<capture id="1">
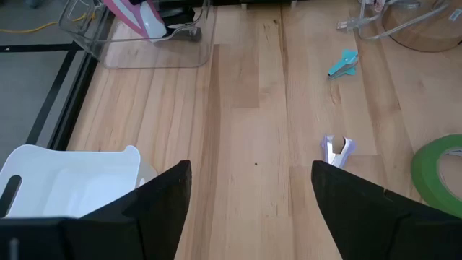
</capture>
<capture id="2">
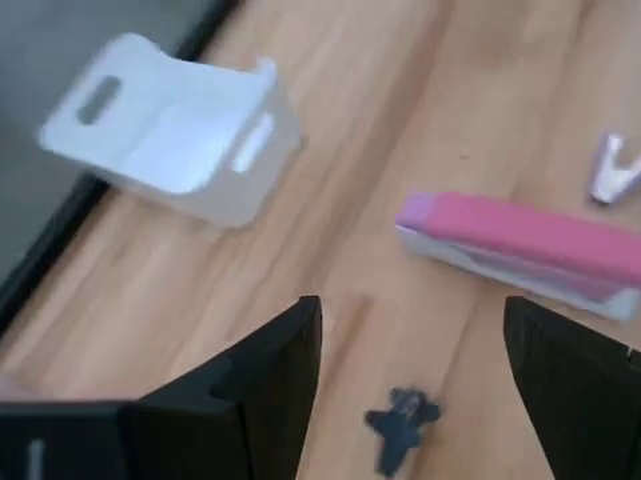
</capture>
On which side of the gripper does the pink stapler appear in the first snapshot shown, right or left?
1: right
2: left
2
